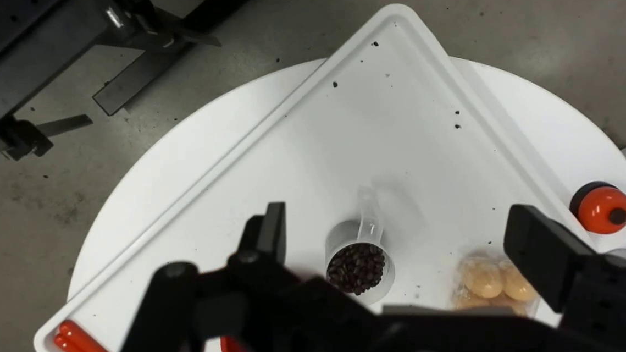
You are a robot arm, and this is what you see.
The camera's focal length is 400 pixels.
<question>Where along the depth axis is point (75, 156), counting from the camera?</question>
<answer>55.1in</answer>
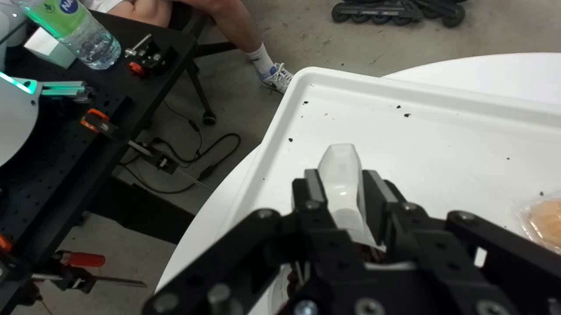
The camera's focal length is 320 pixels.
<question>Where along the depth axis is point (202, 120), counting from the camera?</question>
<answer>62.8in</answer>
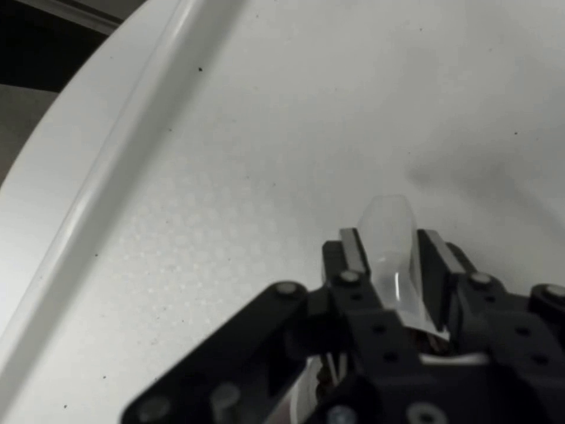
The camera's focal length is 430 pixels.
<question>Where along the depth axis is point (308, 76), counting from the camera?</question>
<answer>9.4in</answer>
